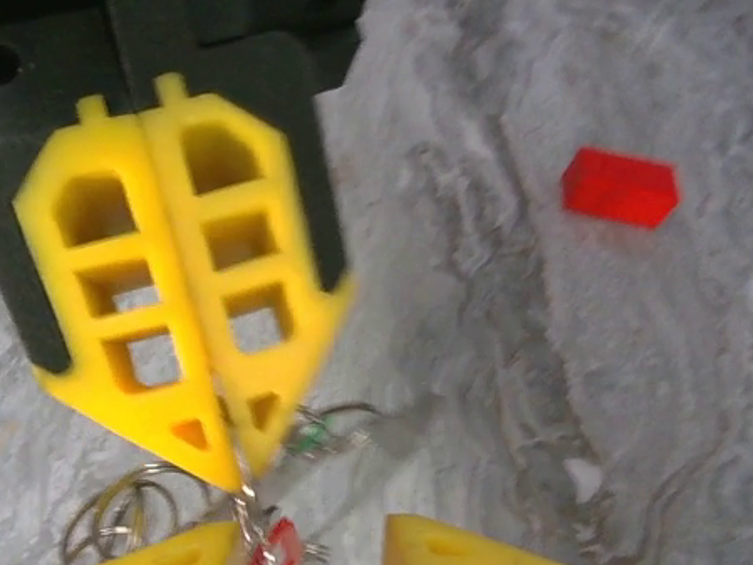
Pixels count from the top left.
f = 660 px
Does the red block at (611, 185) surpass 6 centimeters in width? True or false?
false
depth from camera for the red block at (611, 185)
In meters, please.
0.384 meters
